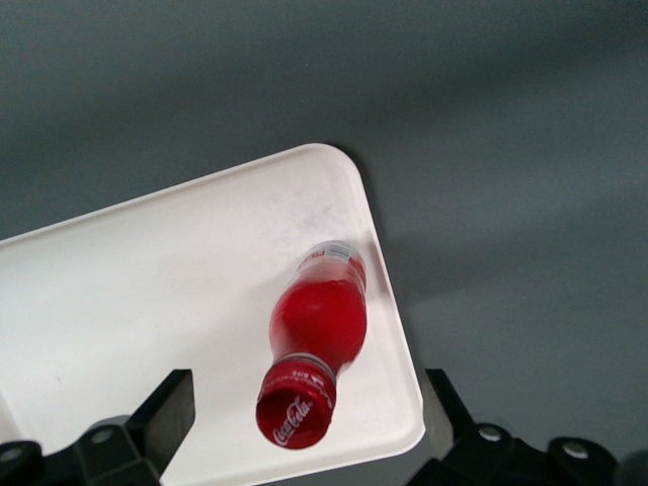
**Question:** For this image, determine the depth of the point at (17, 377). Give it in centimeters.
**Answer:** 34.3 cm

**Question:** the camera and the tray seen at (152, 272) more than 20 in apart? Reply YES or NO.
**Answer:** NO

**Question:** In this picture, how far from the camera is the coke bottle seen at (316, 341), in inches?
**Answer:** 6.7 in

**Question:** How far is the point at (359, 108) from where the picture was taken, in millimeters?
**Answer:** 284 mm

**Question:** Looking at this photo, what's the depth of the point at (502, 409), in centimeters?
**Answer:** 32.4 cm

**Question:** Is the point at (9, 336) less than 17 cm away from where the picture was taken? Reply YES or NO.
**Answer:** NO

